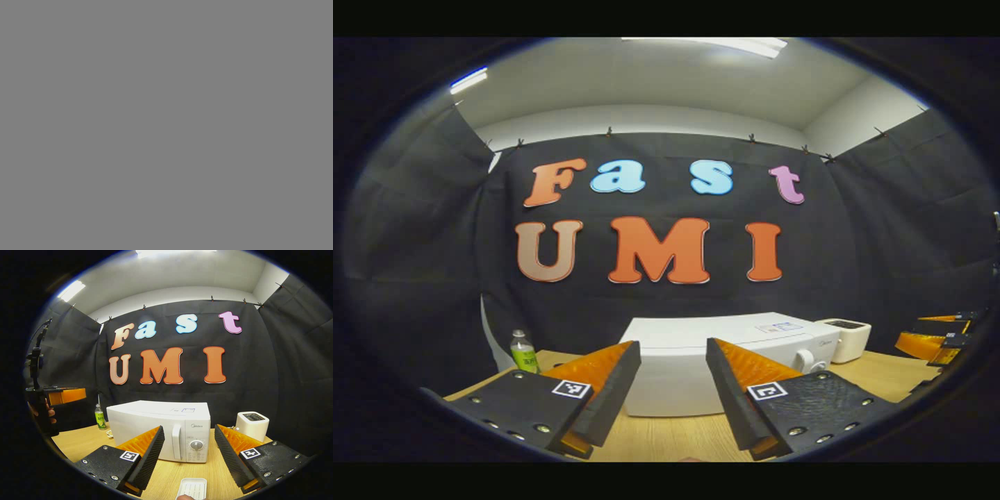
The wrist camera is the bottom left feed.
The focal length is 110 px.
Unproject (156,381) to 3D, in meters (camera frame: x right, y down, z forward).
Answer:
(-0.073, 0.053, 0.806)

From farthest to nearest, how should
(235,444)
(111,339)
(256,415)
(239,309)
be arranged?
1. (111,339)
2. (239,309)
3. (256,415)
4. (235,444)

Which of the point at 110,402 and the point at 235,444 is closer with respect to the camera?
the point at 235,444

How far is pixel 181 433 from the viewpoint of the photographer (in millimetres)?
291

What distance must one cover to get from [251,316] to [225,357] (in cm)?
57.2

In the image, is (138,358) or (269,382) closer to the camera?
(269,382)

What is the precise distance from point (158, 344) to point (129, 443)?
823mm

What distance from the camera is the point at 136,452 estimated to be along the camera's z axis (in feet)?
0.262

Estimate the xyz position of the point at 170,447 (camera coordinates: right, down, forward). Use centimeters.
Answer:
(0.1, 27.6, 29.7)

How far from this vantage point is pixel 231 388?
643 mm

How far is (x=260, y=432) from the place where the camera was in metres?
0.265

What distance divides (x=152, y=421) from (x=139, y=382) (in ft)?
1.861

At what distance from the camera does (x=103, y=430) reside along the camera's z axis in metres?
0.561

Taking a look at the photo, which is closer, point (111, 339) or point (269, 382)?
point (269, 382)

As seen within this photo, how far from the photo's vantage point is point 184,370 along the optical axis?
75.6 centimetres

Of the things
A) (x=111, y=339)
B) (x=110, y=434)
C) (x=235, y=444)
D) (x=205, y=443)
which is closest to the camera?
(x=235, y=444)

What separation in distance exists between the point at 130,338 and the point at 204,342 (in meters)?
0.658

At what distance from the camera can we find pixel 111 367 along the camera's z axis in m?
0.970

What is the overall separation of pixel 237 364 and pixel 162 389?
0.574 metres

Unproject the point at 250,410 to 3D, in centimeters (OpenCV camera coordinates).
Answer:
(57.6, 28.6, 57.6)

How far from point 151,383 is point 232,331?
77.4 centimetres

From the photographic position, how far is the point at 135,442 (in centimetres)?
10.2

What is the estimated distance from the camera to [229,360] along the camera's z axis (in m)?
0.668
